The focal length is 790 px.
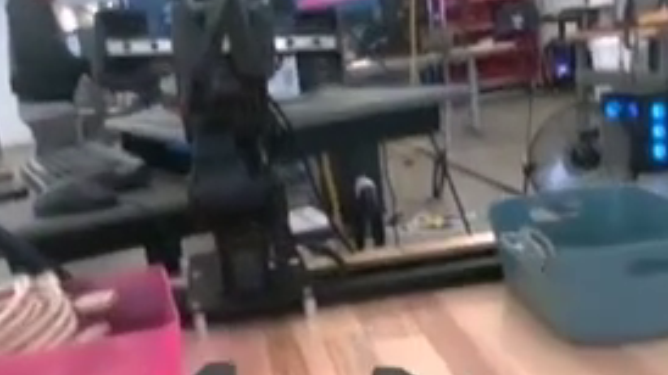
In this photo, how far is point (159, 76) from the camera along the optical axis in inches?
24.39

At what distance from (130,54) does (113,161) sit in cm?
67.4

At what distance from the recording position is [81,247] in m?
1.050

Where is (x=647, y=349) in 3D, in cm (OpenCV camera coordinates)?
(22.8, 12.1, 61.3)

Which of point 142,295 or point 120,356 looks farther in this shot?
point 142,295

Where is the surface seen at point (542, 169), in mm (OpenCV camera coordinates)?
(1130, -87, 4638)

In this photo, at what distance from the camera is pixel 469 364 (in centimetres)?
61.4

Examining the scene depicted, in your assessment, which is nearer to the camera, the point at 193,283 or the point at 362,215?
the point at 193,283

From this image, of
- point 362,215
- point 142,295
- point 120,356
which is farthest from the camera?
point 362,215

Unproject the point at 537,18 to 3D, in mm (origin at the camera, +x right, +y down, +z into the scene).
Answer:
(1244, -1044, 5324)

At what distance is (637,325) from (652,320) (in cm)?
1.1

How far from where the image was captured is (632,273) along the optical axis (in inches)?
24.09

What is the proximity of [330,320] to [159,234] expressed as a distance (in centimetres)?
43.8

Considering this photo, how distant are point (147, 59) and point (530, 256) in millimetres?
353

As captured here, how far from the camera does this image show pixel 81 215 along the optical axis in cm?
106.3

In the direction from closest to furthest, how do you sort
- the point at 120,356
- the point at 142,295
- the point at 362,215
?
the point at 120,356 < the point at 142,295 < the point at 362,215

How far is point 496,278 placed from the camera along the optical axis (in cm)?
80.7

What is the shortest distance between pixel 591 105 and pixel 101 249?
447.2 cm

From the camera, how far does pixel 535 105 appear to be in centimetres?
540.0

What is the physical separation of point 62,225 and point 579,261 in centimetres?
69.1

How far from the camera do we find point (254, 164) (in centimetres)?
73.3

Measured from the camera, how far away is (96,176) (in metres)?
1.122
